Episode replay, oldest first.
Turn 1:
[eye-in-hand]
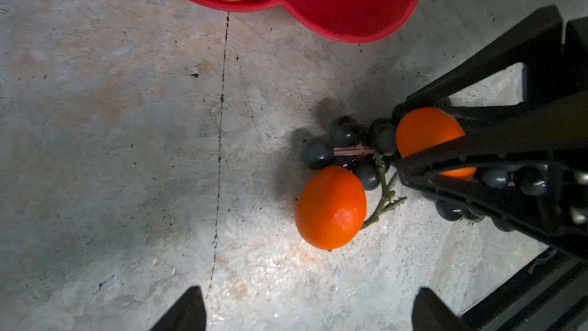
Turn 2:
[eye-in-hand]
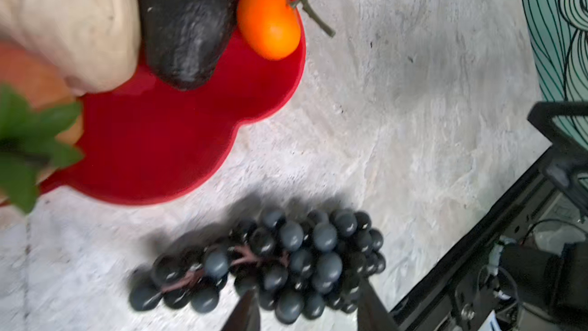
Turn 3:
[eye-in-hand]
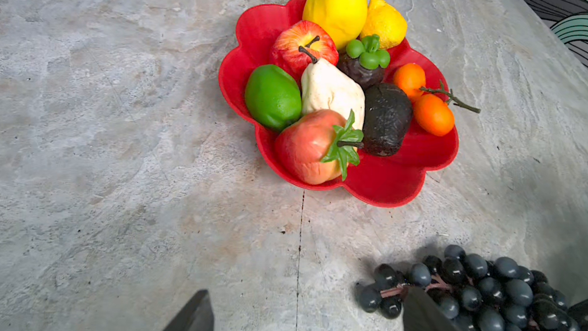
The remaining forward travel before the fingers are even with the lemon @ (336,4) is 282 mm.
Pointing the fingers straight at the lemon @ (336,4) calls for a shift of 34 mm right and 51 mm up.
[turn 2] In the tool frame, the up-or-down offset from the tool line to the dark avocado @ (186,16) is 64 mm up.
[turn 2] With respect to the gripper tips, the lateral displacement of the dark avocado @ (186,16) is 64 mm left.
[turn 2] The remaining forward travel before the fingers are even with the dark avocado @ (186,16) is 112 mm.
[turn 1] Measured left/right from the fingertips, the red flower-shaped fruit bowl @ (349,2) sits 26 mm right.
